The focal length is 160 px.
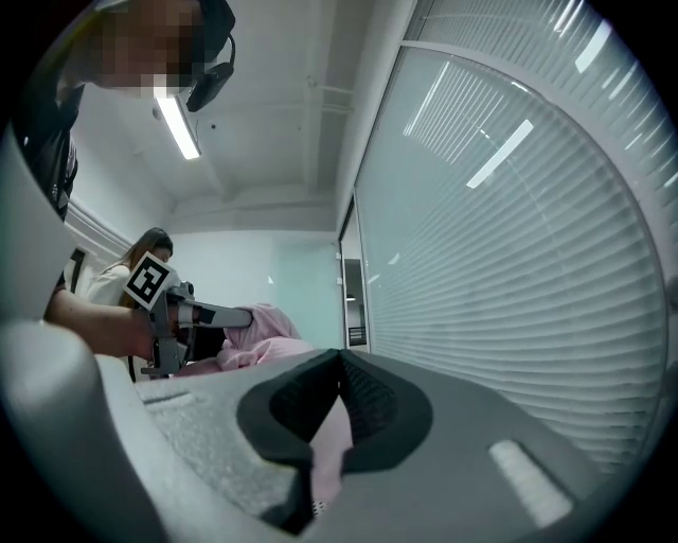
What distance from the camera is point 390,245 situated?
77.9cm

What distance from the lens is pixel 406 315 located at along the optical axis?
62.3 centimetres

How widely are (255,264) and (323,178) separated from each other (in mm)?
1918

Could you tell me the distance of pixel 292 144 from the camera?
1993mm

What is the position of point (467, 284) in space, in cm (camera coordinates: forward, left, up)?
(35.0, -33.2, -4.0)

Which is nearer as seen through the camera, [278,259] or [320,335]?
[320,335]

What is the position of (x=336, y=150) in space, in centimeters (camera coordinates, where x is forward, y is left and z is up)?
(216.9, 5.6, 187.1)

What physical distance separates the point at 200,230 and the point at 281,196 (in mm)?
1548

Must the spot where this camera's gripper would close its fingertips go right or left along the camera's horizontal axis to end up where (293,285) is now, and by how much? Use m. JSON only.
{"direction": "left", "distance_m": 0.586}

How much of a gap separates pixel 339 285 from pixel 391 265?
54.07 inches

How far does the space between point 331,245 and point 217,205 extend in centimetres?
227.5

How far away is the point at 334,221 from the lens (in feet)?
8.62

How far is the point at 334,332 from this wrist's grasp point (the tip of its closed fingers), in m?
1.93

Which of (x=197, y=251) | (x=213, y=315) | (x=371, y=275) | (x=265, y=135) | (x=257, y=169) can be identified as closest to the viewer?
(x=213, y=315)

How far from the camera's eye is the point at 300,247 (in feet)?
7.23

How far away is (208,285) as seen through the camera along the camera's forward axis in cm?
183.8

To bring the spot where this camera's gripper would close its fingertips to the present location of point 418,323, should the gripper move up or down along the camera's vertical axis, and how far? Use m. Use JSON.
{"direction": "down", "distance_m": 0.149}

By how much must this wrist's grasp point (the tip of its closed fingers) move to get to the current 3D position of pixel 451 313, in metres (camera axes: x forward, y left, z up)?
(0.289, -0.328, -0.073)

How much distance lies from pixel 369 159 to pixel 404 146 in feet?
1.65

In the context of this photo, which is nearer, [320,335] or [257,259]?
[320,335]

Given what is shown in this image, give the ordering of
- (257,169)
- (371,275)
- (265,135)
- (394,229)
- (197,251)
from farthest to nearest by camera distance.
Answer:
1. (257,169)
2. (197,251)
3. (265,135)
4. (371,275)
5. (394,229)

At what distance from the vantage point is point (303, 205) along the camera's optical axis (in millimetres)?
2659

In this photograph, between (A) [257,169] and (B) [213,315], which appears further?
(A) [257,169]

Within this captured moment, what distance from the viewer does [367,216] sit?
43.48 inches

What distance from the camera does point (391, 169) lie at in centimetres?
73.4

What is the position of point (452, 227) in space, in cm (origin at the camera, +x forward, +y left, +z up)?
(39.8, -32.6, 12.1)

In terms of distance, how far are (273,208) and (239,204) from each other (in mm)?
657
